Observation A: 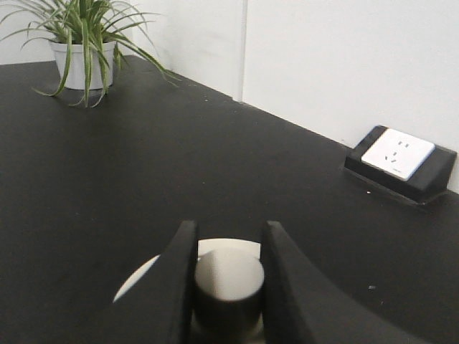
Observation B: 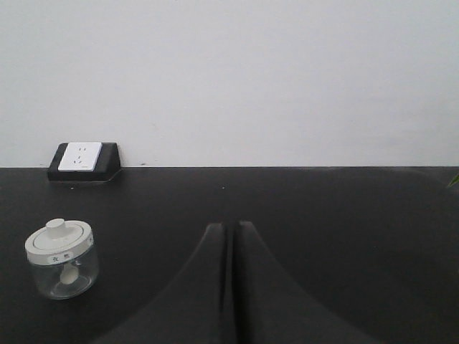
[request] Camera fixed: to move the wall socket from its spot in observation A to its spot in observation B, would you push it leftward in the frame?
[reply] yes
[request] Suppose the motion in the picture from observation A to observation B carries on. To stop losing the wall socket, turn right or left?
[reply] left
